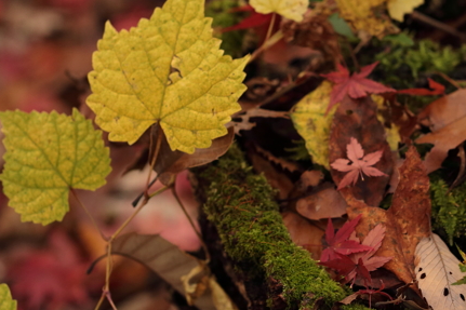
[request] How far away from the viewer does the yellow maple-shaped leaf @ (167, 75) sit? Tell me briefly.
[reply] 19.2 in, roughly.
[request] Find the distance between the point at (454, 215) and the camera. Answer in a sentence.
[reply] It's about 20.2 in away.
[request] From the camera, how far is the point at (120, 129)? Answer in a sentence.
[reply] I'd estimate 19.3 in.
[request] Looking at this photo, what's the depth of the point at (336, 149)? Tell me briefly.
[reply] Roughly 20.9 in from the viewpoint.
